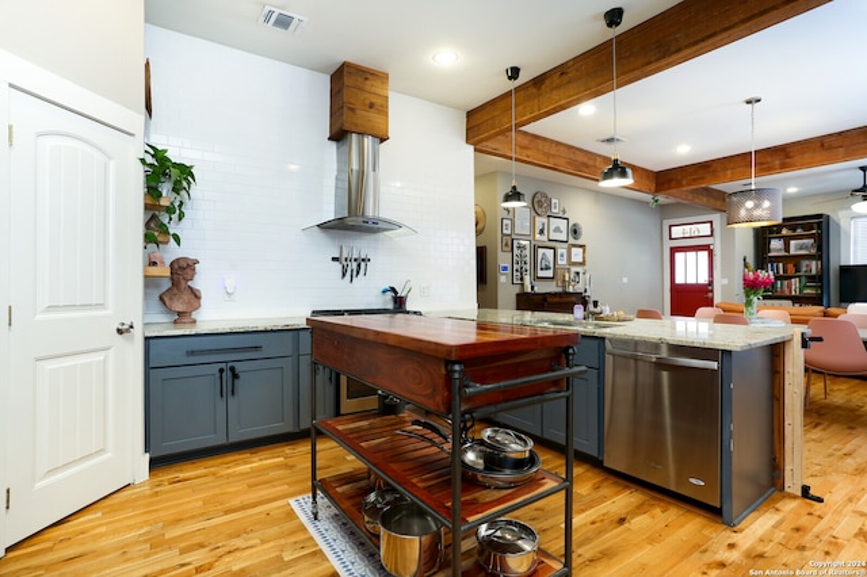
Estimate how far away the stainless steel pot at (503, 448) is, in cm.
167.0
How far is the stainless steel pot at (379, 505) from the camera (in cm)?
192.5
